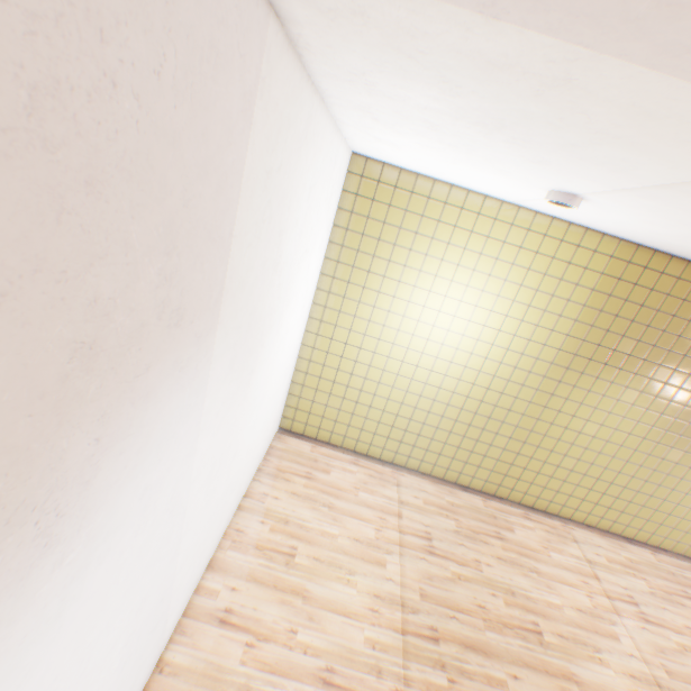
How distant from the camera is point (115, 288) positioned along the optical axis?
3.47 feet

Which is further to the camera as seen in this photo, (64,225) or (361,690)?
(361,690)

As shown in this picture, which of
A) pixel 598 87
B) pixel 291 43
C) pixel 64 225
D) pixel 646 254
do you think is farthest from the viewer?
pixel 646 254

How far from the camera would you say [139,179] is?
102cm

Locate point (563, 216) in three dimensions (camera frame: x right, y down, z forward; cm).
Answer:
(266, -157, 438)

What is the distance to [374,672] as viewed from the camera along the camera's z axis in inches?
130

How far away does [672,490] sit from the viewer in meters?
5.81

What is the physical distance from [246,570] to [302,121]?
419 centimetres

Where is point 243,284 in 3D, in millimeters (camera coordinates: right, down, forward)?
(-607, -358, 2144)

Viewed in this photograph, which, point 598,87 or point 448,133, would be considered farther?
point 448,133

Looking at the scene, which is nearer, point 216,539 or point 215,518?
point 215,518

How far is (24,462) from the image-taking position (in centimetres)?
92

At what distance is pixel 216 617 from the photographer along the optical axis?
11.0 ft

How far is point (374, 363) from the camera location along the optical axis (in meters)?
5.64

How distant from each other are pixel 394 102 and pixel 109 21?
68.4 inches

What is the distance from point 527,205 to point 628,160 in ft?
9.16

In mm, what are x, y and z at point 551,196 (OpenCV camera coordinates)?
(1793, -1300, 3136)

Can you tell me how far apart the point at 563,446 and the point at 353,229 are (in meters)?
4.77

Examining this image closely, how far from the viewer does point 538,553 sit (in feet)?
17.3

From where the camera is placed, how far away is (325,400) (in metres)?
5.96

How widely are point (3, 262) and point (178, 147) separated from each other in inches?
25.3

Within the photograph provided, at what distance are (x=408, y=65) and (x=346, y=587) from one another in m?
4.59

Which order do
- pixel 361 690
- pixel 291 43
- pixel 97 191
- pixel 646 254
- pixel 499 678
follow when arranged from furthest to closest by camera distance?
pixel 646 254 > pixel 499 678 > pixel 361 690 > pixel 291 43 > pixel 97 191
